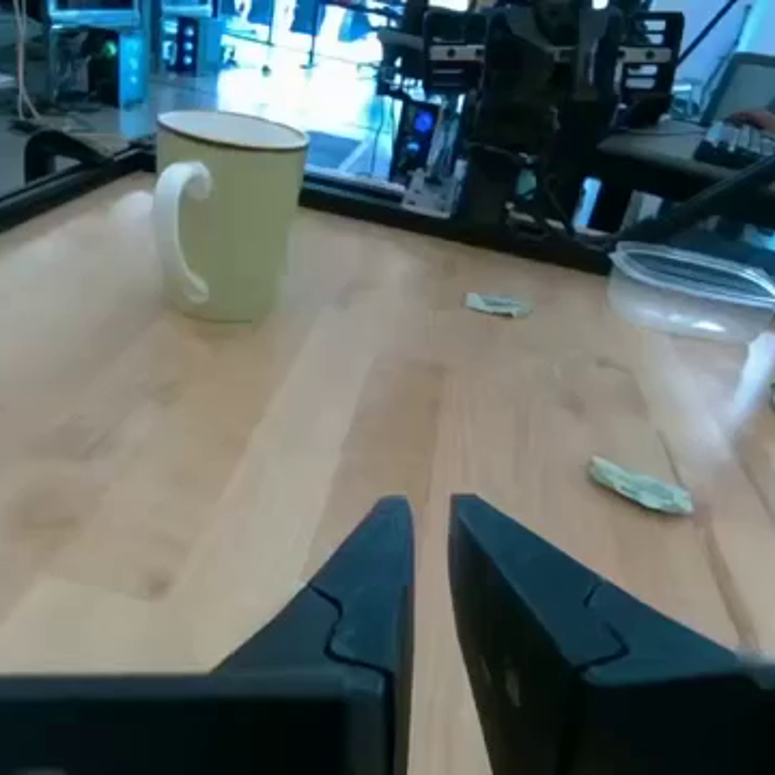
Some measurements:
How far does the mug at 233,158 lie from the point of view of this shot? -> roughly 15.8in
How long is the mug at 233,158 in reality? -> roughly 5.2in
